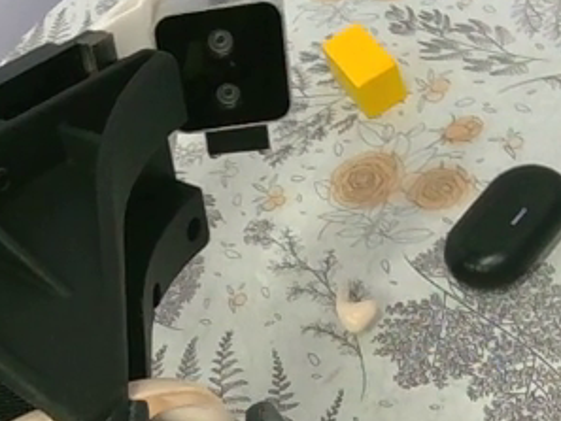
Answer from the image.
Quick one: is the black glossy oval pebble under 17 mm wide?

no

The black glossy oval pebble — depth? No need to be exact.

356 mm

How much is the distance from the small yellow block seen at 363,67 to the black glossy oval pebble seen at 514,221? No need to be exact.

141 mm

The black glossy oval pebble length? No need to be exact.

65 mm

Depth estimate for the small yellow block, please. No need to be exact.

447 mm

